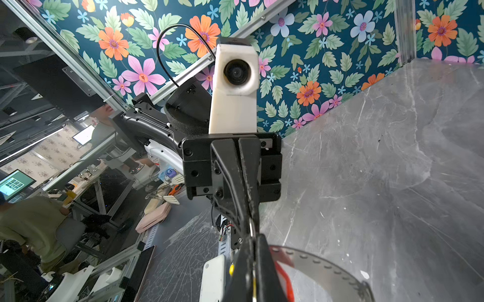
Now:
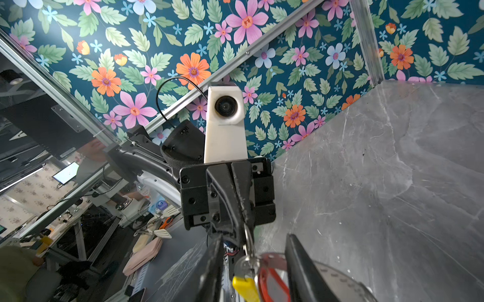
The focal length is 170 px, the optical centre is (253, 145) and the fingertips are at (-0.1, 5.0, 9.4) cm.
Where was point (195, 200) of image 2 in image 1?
[198, 173]
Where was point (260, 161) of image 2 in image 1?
[270, 137]
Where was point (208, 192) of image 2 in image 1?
[211, 167]
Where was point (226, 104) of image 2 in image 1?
[238, 69]
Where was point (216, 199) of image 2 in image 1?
[220, 176]
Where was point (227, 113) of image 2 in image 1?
[238, 81]
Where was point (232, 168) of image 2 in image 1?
[239, 145]
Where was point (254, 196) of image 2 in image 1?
[260, 174]
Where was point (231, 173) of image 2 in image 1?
[237, 150]
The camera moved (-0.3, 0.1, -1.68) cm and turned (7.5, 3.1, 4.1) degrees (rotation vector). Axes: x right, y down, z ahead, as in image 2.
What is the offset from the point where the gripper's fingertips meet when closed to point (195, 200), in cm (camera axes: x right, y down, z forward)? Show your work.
In image 1: (198, 173)
Lens distortion: small
Corrected for the turn = (198, 173) rotated by (-7.5, -3.1, -4.1) degrees = (189, 202)
Shift in x = 189 - 195 = -6 px, too small to triangulate
Estimated depth ≈ 17.4 cm
Right of the camera ≈ -6.0 cm
Down from the camera ≈ 5.3 cm
From the fingertips = (right, down, depth) - fingertips = (-6.0, 5.3, 17.4) - (-0.1, 5.0, 9.4) = (-5.9, 0.3, 8.0) cm
Would the fingertips close on that exact spot? no
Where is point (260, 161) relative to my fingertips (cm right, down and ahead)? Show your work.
In image 1: (270, 137)
Lens distortion: small
Corrected for the turn = (270, 137) rotated by (-7.5, -3.1, -4.1) degrees = (261, 158)
Shift in y = 158 - 161 = -3 px, too small to triangulate
Estimated depth ≈ 20.5 cm
Right of the camera = (x - centre x) * depth / focal length = (260 - 253) * 20.5 / 170 = 0.8 cm
Down from the camera = (y - centre y) * depth / focal length = (161 - 145) * 20.5 / 170 = 1.9 cm
From the fingertips = (right, down, depth) - fingertips = (0.8, 1.9, 20.5) - (-0.1, 5.0, 9.4) = (0.9, -3.1, 11.1) cm
Would the fingertips close on that exact spot? no
